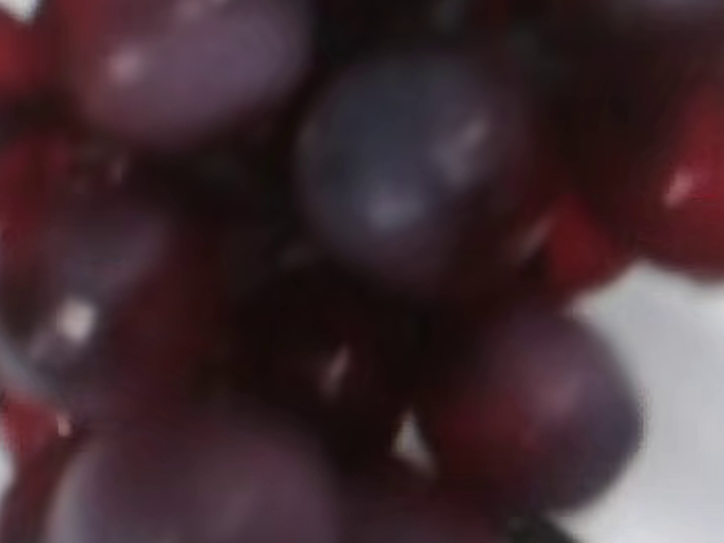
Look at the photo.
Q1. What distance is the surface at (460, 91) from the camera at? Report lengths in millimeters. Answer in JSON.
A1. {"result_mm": 76}

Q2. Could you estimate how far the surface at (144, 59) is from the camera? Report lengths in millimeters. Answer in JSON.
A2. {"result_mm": 72}

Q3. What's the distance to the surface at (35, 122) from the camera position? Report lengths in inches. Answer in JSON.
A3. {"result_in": 3.3}

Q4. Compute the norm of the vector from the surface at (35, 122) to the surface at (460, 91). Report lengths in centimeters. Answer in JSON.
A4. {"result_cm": 3.7}

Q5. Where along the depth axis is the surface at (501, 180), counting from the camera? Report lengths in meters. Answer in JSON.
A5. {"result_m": 0.076}

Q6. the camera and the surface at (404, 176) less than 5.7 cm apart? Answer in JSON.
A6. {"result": false}

